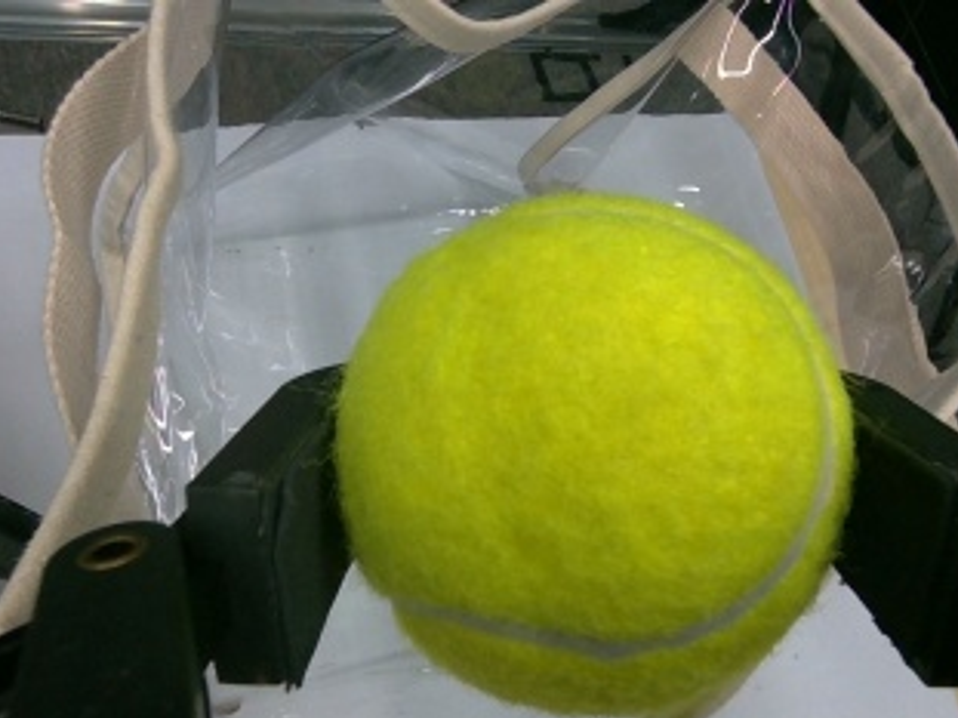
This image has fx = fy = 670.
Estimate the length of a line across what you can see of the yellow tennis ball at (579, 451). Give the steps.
Real size ≈ 6.0 cm
Opposite edges: (340, 400), (846, 509)
Size in pixels = sqrt((846 - 340)^2 + (509 - 400)^2) = 518 px
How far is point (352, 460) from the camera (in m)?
0.079
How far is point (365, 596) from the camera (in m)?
0.288
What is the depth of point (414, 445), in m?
0.073
